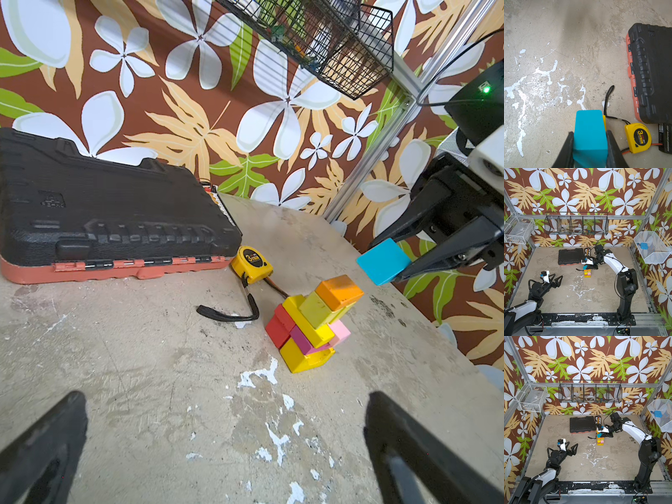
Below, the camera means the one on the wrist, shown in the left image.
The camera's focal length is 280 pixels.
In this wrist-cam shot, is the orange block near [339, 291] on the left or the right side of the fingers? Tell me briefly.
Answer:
Right.
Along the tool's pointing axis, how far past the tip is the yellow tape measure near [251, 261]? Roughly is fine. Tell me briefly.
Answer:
I'd say 30 centimeters.
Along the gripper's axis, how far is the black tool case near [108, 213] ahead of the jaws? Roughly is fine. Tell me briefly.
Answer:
About 21 centimeters, forward only.
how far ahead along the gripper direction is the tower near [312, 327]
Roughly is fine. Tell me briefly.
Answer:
Close to 18 centimeters.
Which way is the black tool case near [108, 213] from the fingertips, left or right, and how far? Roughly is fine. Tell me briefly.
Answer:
Around 12 centimeters left.
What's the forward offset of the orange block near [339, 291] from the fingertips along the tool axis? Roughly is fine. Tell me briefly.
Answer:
Approximately 18 centimeters.
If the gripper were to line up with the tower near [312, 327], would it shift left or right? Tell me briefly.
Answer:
Looks like right.
